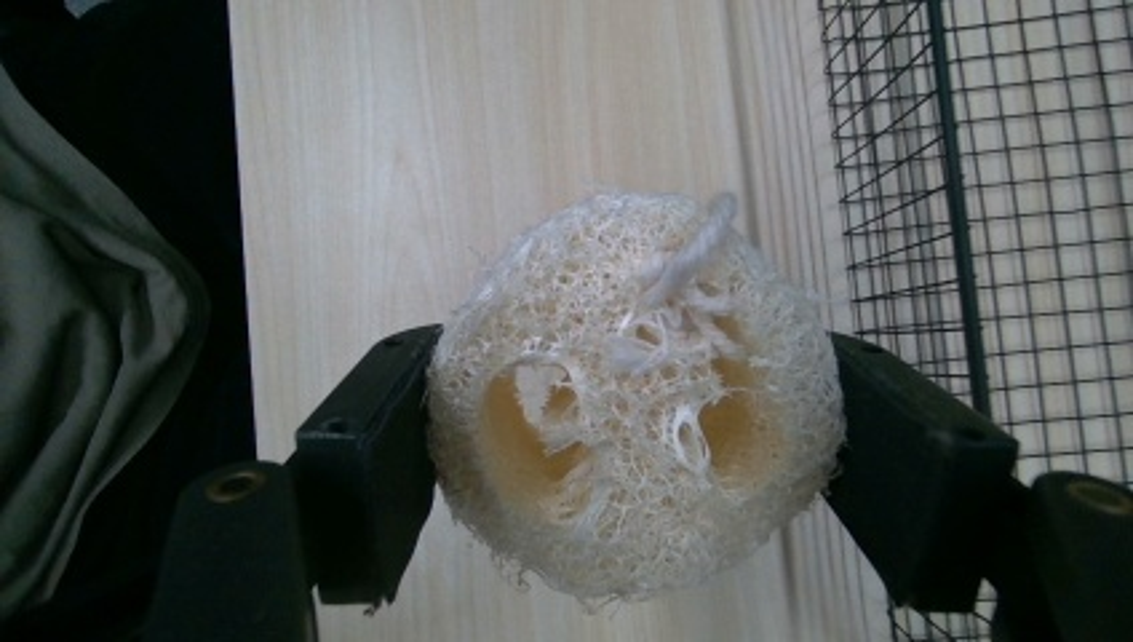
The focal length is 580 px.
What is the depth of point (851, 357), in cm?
8.1
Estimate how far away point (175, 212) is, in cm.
34.4
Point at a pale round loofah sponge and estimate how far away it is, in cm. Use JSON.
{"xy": [634, 394], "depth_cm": 7.0}
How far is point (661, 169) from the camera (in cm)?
23.5
